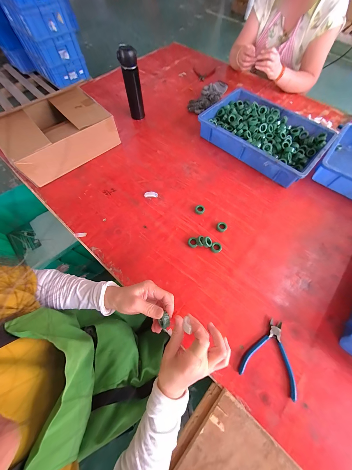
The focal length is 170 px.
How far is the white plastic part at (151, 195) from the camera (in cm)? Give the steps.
Edges: (143, 195), (158, 195)
True size across the line of sight: about 5.0 cm
Apparent size = 158 - 143 = 15 px
Distance = focal length * true size / apparent size = 170 * 5.0 / 15 = 56.7 cm
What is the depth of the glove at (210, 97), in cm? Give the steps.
Edges: (191, 112), (223, 82)
True size across the line of sight: about 20.8 cm
Apparent size = sqrt((223 - 191)^2 + (112 - 82)^2) = 44 px
Distance = focal length * true size / apparent size = 170 * 20.8 / 44 = 80.4 cm
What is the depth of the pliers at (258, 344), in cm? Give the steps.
Edges: (271, 319), (295, 401)
True size across the line of sight: about 20.0 cm
Apparent size = sqrt((295 - 271)^2 + (401 - 319)^2) = 85 px
Distance = focal length * true size / apparent size = 170 * 20.0 / 85 = 40.0 cm
